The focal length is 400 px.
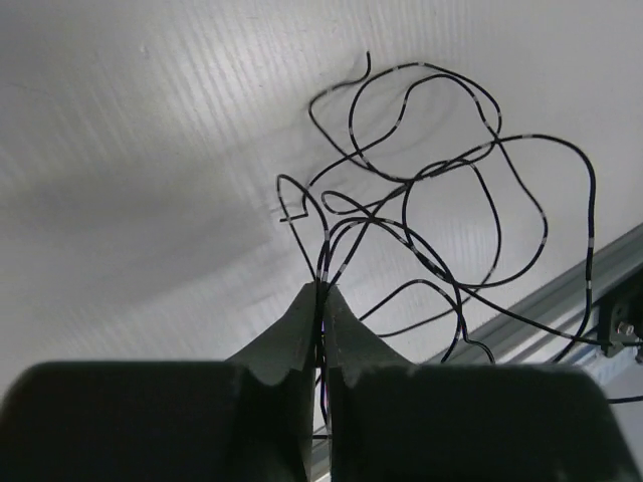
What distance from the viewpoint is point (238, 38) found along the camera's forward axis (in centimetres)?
14.3

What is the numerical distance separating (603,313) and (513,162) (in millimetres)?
197

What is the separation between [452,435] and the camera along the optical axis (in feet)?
0.097

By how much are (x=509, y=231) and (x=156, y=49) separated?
0.216m

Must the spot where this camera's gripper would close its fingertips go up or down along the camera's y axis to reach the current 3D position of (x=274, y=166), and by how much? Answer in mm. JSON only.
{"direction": "up", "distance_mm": 51}

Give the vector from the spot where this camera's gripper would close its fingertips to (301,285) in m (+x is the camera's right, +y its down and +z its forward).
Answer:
(-0.009, 0.002, 0.042)

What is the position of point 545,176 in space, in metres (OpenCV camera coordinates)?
(0.138, -0.044, 0.243)

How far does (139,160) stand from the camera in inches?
5.62

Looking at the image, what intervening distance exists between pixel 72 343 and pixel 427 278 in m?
0.177

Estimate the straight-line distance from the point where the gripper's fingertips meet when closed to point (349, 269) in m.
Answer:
0.054

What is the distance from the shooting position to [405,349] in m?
0.242

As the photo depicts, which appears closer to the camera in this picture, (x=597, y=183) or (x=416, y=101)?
(x=416, y=101)

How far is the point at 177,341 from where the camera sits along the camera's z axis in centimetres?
17.3

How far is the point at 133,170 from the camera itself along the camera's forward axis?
0.469ft

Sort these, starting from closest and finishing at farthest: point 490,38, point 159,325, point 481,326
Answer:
point 159,325, point 490,38, point 481,326

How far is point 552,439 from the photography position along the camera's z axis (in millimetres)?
29

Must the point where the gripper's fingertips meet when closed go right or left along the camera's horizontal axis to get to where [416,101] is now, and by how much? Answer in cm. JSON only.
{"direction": "right", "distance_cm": 4.6}

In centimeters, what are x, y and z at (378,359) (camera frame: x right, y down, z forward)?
(1.1, 2.2, 7.8)

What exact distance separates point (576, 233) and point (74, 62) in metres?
0.307

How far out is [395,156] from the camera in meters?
0.190

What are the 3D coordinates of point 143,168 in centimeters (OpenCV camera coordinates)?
(-6.6, -2.9, 14.4)

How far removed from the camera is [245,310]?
0.601ft

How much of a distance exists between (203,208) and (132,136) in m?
0.037

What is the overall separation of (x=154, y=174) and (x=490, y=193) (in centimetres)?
17.9

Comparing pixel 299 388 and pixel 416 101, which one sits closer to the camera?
pixel 299 388

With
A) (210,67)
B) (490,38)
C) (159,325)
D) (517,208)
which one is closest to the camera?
(210,67)

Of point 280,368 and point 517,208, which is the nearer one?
point 280,368
